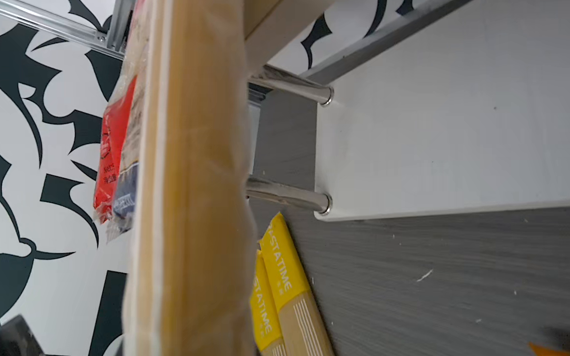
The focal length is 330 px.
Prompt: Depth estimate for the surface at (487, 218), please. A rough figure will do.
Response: ~0.41 meters.

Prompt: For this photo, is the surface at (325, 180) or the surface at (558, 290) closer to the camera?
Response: The surface at (558, 290).

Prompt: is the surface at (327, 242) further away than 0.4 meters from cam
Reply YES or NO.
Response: YES.

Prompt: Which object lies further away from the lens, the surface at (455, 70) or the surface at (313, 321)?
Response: The surface at (313, 321).

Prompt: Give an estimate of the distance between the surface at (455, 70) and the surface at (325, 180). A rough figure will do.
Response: ~0.20 meters.

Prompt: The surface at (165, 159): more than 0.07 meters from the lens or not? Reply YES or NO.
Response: NO.

